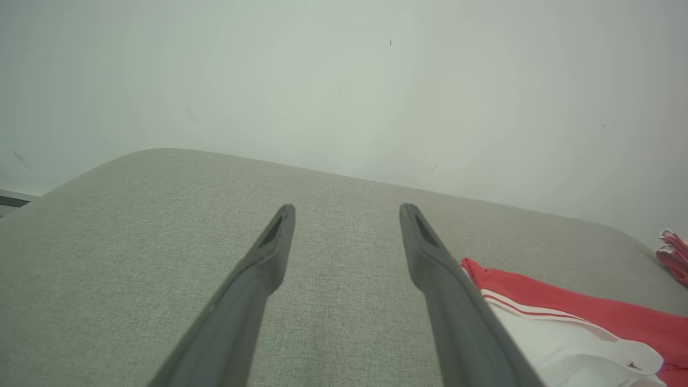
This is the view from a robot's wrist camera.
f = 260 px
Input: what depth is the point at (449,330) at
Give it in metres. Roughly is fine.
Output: 0.07 metres
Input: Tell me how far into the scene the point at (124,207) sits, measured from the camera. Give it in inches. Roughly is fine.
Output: 11 inches
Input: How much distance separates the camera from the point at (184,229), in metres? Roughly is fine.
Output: 0.27 metres
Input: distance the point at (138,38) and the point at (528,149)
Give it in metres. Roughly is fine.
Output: 0.90 metres
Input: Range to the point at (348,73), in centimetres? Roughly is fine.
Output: 54 centimetres
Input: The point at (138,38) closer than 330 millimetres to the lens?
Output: no
